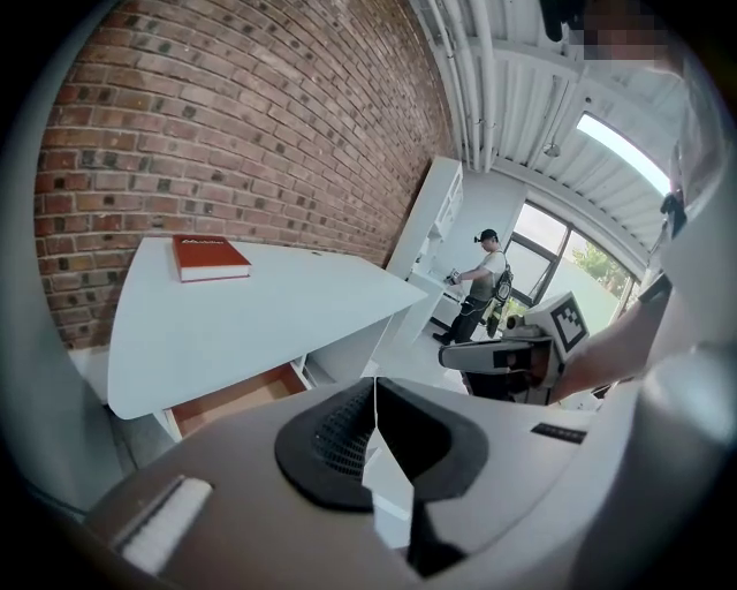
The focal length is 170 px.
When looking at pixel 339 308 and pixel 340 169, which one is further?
pixel 340 169

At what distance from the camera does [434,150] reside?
1.452 metres

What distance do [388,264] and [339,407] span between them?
5.622 feet

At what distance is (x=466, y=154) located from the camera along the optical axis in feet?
6.162

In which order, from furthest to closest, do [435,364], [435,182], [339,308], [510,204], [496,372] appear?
[510,204] > [435,364] > [435,182] > [339,308] > [496,372]

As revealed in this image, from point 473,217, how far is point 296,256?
2643mm

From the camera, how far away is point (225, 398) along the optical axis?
274 millimetres

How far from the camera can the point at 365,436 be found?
8.6cm

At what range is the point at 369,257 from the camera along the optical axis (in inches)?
59.65

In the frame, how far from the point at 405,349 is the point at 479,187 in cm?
261.8

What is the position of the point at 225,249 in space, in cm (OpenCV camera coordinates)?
(-41.5, -11.9, 39.9)

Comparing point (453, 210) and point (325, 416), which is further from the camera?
point (453, 210)

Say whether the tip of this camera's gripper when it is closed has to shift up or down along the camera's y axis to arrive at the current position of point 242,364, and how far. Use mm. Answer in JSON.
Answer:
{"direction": "down", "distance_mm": 47}

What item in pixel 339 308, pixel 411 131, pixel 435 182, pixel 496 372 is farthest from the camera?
pixel 435 182

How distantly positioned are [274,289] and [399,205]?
140.3cm

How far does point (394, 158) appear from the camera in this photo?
3.544 ft

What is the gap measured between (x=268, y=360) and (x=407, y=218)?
71.29 inches

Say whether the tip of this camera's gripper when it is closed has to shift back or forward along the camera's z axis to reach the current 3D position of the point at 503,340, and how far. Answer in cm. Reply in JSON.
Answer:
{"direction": "forward", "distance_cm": 10.3}

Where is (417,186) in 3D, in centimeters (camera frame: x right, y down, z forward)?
(44.7, -104.8, 154.7)

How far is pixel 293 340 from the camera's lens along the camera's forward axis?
0.284 metres

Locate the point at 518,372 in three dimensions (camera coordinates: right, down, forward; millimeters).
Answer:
(183, 102, 168)

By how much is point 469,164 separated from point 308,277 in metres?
2.903

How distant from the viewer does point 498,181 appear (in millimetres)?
2074

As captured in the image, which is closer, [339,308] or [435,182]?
[339,308]

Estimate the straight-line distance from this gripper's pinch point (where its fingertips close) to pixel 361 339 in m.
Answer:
0.855

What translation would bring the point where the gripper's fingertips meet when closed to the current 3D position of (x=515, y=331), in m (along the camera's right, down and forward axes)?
(0.190, 0.002, 0.089)

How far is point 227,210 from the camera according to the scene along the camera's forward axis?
0.500 metres
